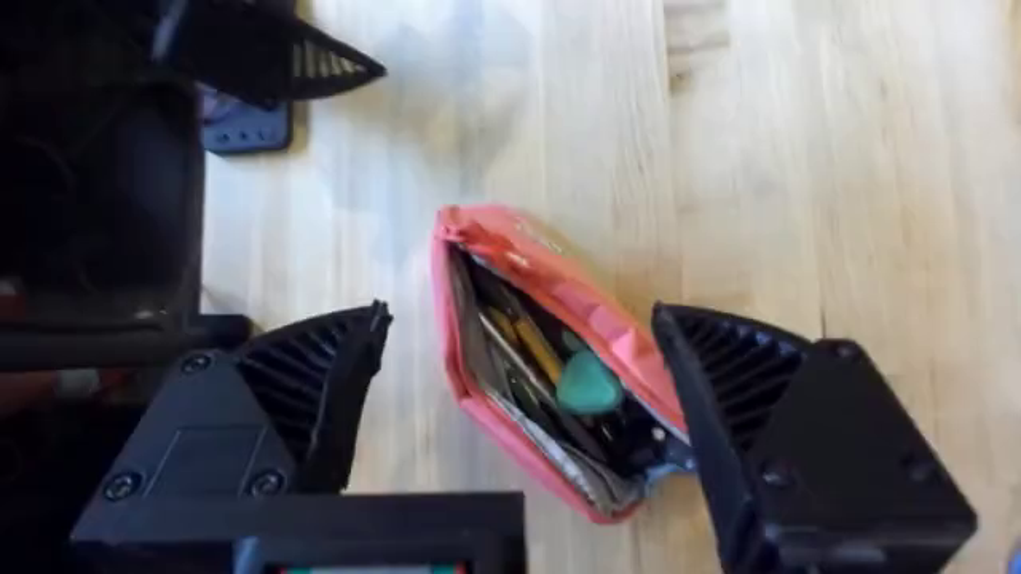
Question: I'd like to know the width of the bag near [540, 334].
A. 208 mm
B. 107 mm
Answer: B.

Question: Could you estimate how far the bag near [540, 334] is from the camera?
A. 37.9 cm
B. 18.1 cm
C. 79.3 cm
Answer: A.

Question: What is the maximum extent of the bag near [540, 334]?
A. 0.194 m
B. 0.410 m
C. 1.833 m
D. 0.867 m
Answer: A.

